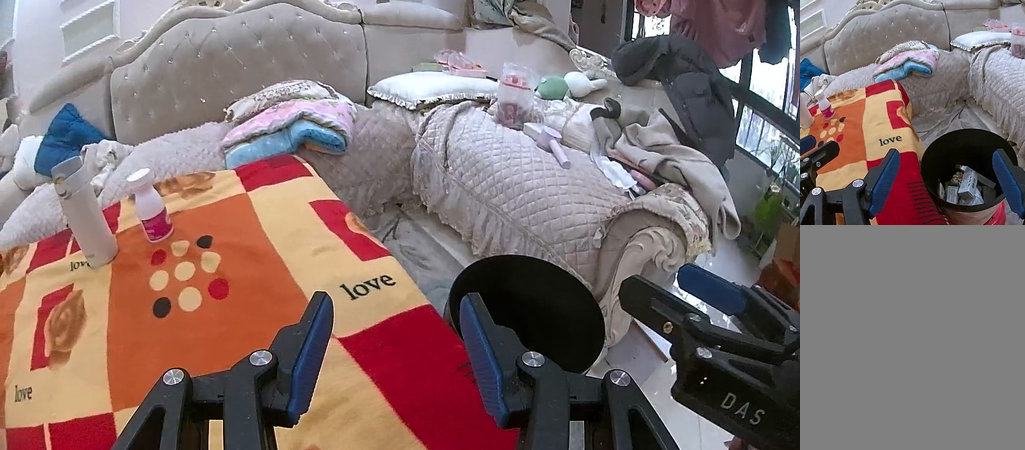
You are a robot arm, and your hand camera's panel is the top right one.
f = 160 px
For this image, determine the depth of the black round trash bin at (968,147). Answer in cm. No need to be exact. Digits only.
37
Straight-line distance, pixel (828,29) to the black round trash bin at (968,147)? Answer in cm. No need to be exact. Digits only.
208
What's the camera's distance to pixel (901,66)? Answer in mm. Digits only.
1098
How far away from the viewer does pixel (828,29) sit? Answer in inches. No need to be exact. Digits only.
62
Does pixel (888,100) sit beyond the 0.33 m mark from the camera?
yes
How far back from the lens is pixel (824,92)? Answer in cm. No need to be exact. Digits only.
126
